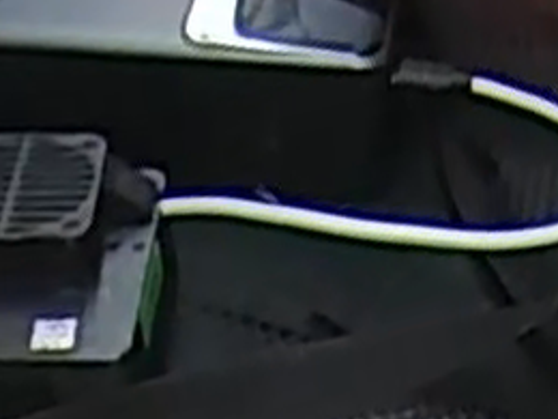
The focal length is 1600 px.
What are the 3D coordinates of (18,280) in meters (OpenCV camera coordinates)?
(-0.060, 0.016, 0.375)

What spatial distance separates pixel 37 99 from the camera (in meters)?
0.45

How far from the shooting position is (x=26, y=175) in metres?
0.40

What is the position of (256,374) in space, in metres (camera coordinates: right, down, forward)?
(-0.005, 0.039, 0.375)

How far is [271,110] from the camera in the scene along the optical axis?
0.44 meters

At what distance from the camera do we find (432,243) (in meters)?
0.38

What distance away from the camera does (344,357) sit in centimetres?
37.2

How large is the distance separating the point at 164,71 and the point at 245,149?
3.7cm

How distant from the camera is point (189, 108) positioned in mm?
444

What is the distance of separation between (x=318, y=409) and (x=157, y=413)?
0.04 metres

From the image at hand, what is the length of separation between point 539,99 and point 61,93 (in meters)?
0.13

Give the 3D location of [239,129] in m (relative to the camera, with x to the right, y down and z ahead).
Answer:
(-0.011, -0.022, 0.450)

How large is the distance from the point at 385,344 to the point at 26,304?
82mm

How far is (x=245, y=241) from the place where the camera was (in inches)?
15.87

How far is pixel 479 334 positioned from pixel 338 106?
9.9cm

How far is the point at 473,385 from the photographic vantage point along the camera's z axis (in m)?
0.37

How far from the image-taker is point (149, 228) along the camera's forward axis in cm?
39.6

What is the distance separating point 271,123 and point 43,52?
0.06 meters
